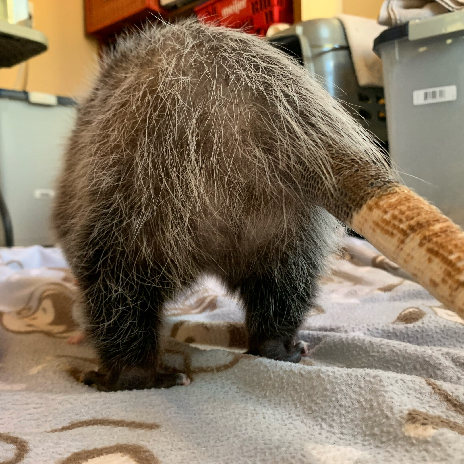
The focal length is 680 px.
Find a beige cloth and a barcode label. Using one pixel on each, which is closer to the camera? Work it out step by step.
Beige cloth: at (363, 49), depth: about 125.1 cm
Barcode label: at (434, 95), depth: about 105.7 cm
Compare the depths: 105.7 < 125.1
Answer: barcode label
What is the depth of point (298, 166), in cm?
64.2
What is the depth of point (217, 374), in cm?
71.1
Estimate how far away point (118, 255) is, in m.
0.694
